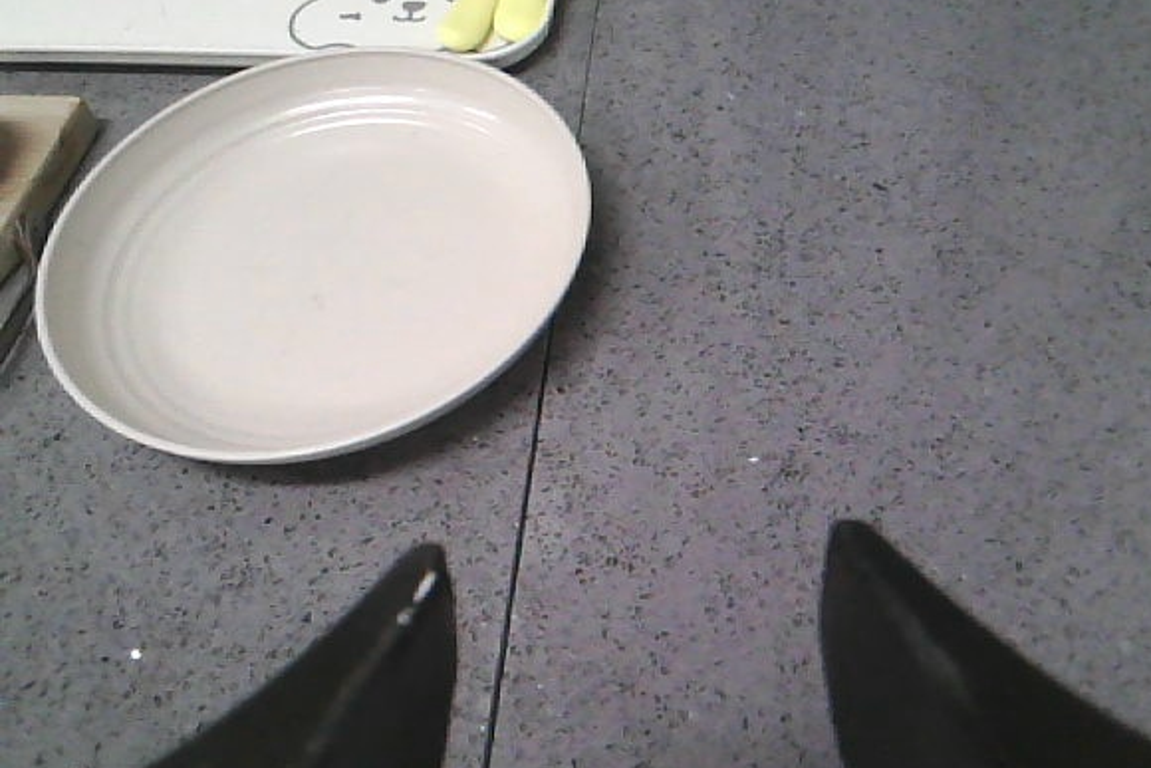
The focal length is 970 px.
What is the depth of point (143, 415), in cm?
31.8
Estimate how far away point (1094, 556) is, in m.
0.276
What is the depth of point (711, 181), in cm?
38.3
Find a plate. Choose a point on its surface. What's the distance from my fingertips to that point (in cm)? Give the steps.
Where the fingertips would meet: pixel (647, 604), depth ≈ 11.7 cm
Plate: pixel (338, 237), depth ≈ 38.1 cm
Ahead = object depth - fingertip depth = 38.1 - 11.7 = 26.4 cm
Right of the fingertips ≈ -11.9 cm
Down from the fingertips ≈ -7.2 cm
Distance = √(ahead² + right² + down²) = √(26.4² + (-11.9)² + (-7.2)²) = 29.8 cm
